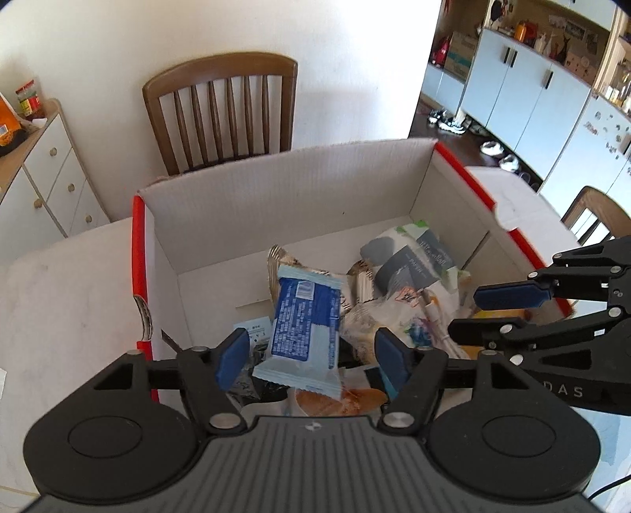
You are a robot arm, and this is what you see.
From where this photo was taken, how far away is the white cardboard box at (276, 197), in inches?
Approx. 9.3 inches
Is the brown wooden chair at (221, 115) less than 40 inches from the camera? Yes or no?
Yes
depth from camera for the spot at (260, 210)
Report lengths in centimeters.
Approx. 23.9 centimeters
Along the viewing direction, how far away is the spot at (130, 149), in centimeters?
Approx. 71.9 centimeters
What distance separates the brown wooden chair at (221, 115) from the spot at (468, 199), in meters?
Approx. 0.759 meters
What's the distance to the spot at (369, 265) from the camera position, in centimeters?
Approx. 23.9 centimeters
